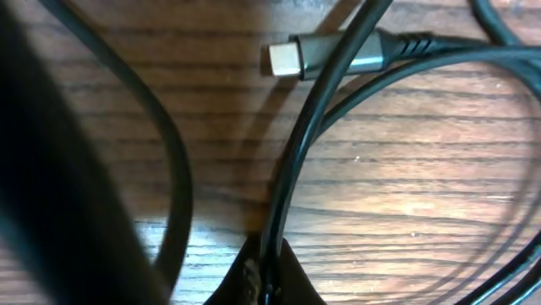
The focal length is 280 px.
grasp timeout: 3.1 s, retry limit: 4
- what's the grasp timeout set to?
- The grasp timeout is set to 3.1 s.
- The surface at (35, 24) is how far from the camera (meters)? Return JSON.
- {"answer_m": 0.061}
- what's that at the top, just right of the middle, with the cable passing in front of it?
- a USB-C style plug
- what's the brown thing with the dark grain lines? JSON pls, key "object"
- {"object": "wooden surface"}
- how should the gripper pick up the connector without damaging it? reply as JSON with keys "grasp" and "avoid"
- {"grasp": "close gently on the grey housing", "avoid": "squeezing the metal tip or yanking the cord"}
